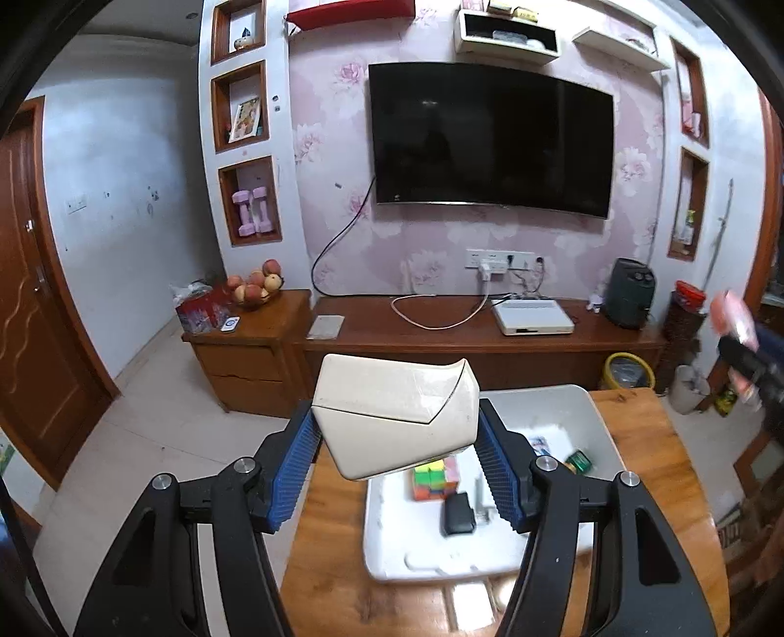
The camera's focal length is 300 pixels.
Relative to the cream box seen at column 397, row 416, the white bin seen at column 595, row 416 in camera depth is farther.
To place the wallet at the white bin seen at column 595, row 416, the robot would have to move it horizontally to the right in the image.
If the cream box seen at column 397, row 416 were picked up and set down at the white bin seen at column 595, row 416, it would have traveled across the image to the right.
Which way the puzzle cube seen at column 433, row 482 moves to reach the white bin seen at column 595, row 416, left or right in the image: right.
